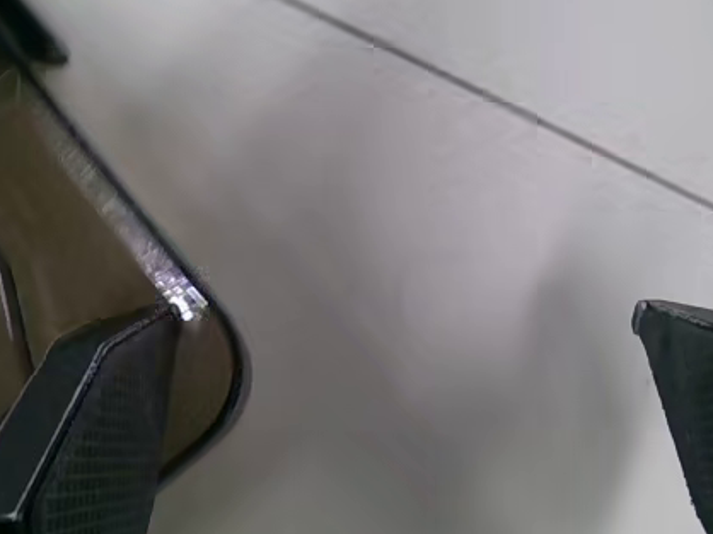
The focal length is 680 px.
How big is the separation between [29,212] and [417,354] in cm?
7.1

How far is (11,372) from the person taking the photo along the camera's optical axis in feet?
0.324

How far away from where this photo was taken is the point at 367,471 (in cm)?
11.5

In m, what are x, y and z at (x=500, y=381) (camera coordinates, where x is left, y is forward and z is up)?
(-0.027, 0.127, -0.021)

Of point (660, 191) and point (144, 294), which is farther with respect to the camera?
point (660, 191)

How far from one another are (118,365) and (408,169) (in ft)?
0.278

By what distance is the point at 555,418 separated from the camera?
12.5 centimetres

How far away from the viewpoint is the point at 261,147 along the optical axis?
14.0 cm

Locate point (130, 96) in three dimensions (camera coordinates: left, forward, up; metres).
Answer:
(0.048, 0.140, 0.036)

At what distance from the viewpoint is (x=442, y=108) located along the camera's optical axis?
0.152 m

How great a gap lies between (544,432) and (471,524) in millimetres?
22

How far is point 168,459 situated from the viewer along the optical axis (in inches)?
3.92

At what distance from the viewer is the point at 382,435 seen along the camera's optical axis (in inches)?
4.65

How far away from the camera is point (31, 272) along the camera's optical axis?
99 mm

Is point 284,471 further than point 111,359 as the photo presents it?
Yes

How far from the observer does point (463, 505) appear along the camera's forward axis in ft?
0.381

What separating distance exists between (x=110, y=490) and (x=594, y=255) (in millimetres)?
107

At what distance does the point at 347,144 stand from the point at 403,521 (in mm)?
76

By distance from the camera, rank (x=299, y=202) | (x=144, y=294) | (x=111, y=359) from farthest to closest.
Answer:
(x=299, y=202), (x=144, y=294), (x=111, y=359)

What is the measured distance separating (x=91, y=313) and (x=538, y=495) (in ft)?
0.267

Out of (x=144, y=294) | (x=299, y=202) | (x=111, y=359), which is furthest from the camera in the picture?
(x=299, y=202)

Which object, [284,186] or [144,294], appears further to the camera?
[284,186]

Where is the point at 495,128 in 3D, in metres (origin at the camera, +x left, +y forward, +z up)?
(-0.030, 0.152, 0.030)
